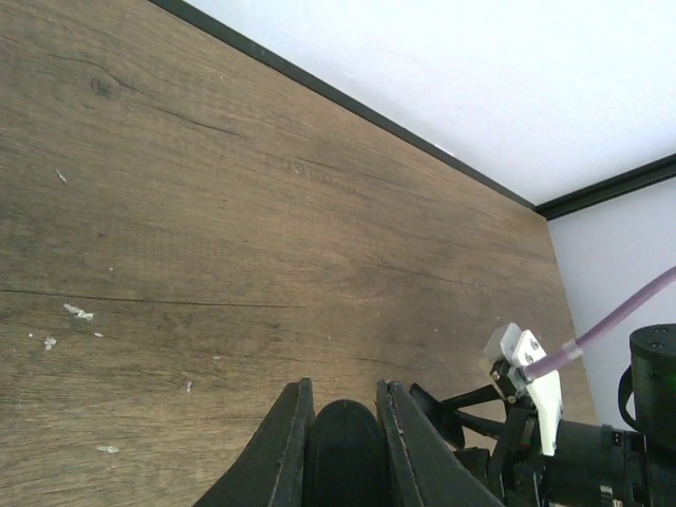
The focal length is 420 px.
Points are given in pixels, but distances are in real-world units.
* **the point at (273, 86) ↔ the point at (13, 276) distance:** 257 millimeters.
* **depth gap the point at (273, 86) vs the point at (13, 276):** 171 millimeters.
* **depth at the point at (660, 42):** 439 millimeters.
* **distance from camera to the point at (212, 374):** 254 millimeters.
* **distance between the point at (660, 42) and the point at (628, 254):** 380 millimeters.
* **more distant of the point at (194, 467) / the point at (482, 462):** The point at (482, 462).
